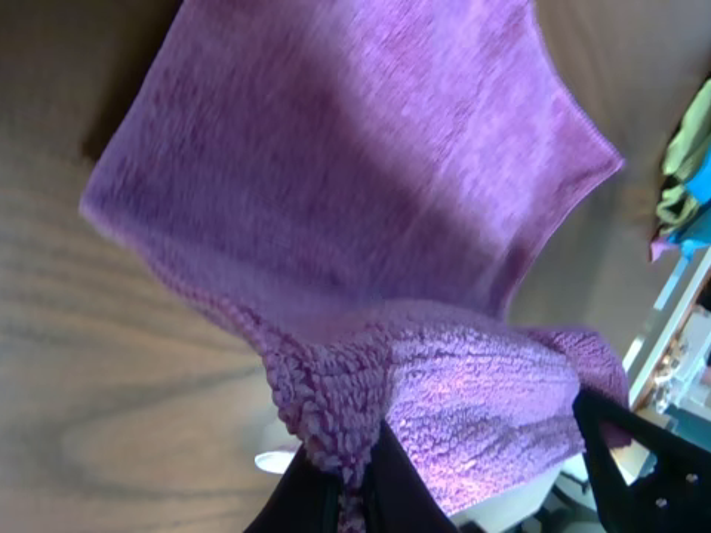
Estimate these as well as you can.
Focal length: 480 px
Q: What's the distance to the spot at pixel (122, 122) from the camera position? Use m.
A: That's 0.135 m.
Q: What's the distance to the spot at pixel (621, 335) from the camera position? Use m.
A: That's 0.743 m.
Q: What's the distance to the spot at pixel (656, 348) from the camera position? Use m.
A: That's 1.062 m.
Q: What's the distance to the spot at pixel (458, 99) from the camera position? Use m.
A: That's 0.234 m.
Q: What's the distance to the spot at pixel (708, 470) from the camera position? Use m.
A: That's 0.252 m.
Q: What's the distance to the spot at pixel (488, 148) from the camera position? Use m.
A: That's 0.266 m.
